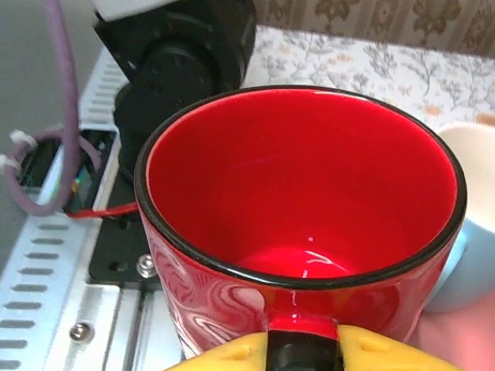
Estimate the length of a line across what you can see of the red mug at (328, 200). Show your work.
Real size ≈ 9.7 cm
Edge pixels: (179, 335), (417, 121)
Size in pixels = √((417 − 179)² + (335 − 121)²) = 320 px
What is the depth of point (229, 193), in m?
0.154
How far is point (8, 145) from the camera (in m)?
0.313
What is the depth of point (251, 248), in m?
0.172
